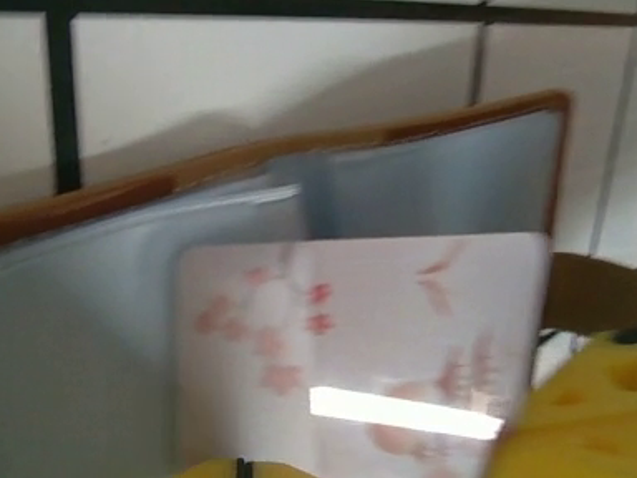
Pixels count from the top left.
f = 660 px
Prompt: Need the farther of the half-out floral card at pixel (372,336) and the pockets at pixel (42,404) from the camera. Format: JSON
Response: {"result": "half-out floral card"}

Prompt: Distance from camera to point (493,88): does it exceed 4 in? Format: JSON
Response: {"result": true}

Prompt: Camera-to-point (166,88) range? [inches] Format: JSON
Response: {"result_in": 3.4}

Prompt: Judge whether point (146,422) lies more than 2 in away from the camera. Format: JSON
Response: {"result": true}

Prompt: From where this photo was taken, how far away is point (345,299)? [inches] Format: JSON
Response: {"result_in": 3.9}

